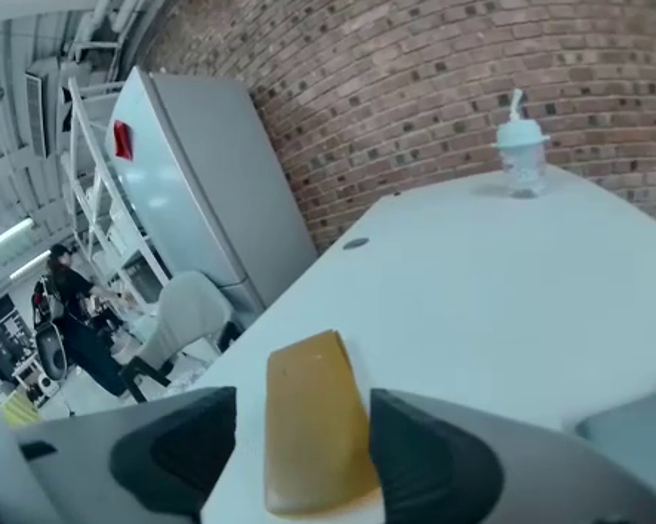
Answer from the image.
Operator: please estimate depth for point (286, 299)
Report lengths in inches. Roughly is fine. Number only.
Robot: 15
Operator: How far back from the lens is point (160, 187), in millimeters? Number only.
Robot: 685
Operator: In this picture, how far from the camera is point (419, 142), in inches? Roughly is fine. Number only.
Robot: 34
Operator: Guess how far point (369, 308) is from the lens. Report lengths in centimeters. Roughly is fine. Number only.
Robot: 27
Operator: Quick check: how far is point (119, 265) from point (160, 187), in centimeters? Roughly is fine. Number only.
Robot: 134
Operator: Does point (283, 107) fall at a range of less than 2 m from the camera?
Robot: yes
